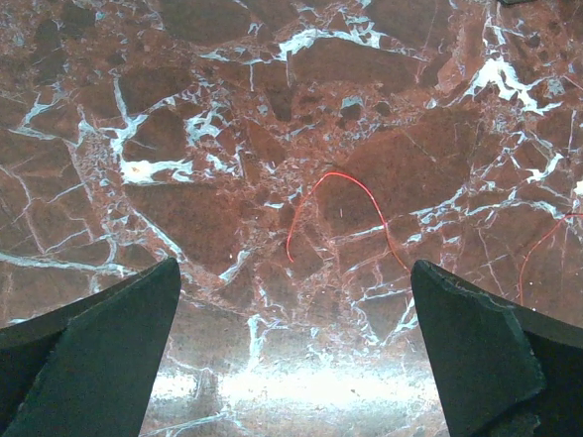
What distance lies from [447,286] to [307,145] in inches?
8.19

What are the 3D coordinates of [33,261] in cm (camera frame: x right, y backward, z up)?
(-18.3, -27.4, -3.0)

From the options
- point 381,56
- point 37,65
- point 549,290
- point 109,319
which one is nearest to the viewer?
point 109,319

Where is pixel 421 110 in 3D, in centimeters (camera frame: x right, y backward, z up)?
(10.8, -31.8, 8.9)

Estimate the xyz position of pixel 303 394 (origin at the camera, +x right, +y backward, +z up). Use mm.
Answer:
(10, -310, -141)

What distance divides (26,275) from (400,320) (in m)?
0.285

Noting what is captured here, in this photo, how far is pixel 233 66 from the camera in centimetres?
29.2

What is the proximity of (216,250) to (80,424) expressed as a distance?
21.4cm

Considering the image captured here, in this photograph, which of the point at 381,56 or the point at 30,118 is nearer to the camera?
the point at 30,118

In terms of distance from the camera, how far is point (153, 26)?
0.282 m

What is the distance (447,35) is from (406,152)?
10.6cm

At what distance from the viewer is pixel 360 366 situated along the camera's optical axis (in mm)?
317

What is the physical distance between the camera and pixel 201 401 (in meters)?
0.297

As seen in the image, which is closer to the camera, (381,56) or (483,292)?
(483,292)

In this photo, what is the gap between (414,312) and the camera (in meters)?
0.323

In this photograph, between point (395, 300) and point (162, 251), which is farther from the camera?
point (395, 300)

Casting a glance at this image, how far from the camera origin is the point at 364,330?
1.039ft

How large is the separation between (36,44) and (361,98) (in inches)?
9.40

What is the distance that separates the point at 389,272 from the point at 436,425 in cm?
14.2

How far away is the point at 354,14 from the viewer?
0.306 m

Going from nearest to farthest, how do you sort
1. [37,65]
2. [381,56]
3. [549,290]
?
[37,65] → [381,56] → [549,290]

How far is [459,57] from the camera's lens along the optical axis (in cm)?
32.2

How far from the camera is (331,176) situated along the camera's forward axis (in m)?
0.307
